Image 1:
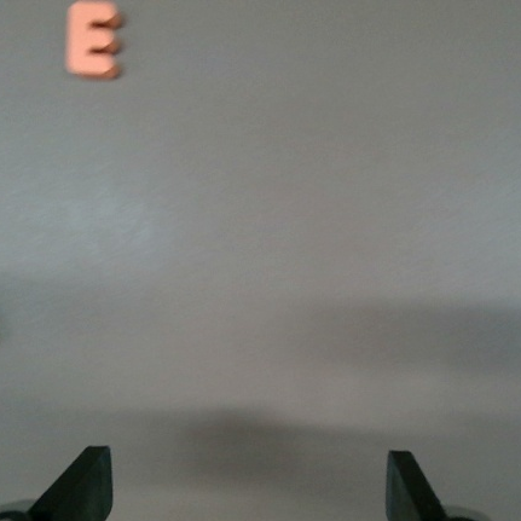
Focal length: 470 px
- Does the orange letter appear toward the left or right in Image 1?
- left
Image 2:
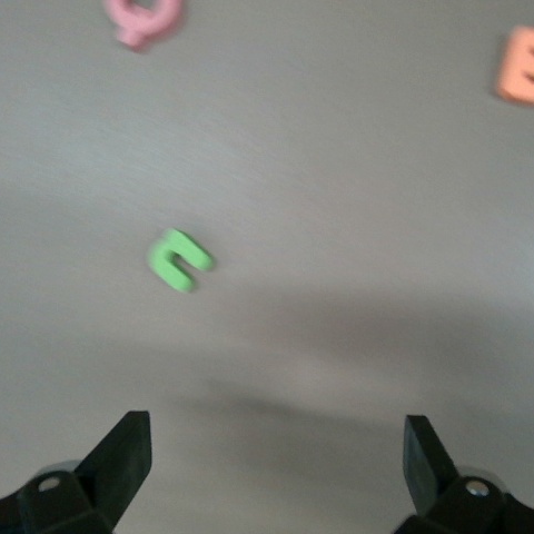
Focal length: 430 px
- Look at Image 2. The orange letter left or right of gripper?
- right
